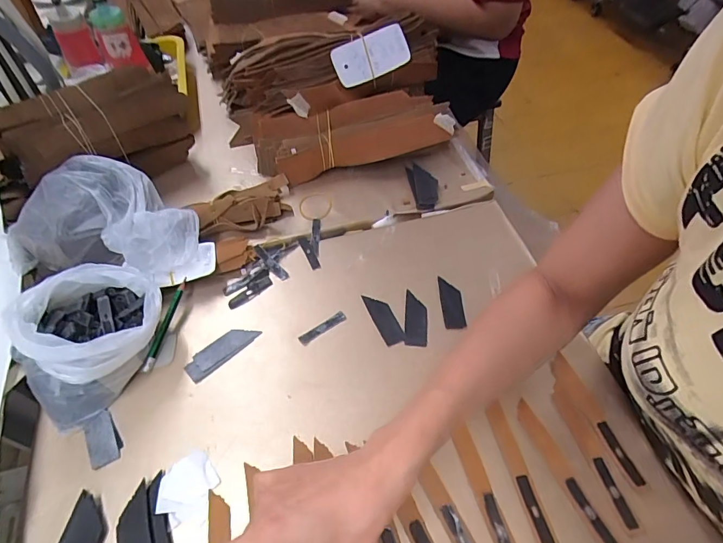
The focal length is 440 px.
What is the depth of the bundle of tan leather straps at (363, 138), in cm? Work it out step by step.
Edges: (255, 147), (446, 110)
Real size ≈ 26.6 cm
Apparent size = √((446 - 255)² + (147 - 110)²) = 195 px
Distance from the camera = focal length × real size / apparent size = 440 × 26.6 / 195 = 60.0 cm
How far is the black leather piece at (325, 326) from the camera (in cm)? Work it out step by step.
Edges: (300, 342), (344, 314)
Real size ≈ 5.5 cm
Apparent size = √((344 - 300)² + (342 - 314)²) = 52 px
Distance from the camera = focal length × real size / apparent size = 440 × 5.5 / 52 = 46.5 cm
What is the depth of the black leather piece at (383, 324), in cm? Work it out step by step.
Edges: (363, 295), (392, 346)
Real size ≈ 6.2 cm
Apparent size = √((392 - 363)² + (346 - 295)²) = 59 px
Distance from the camera = focal length × real size / apparent size = 440 × 6.2 / 59 = 46.2 cm
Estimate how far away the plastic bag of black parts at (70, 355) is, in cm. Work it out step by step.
Edges: (18, 362), (150, 276)
Real size ≈ 14.9 cm
Apparent size = √((150 - 18)² + (362 - 276)²) = 158 px
Distance from the camera = focal length × real size / apparent size = 440 × 14.9 / 158 = 41.5 cm
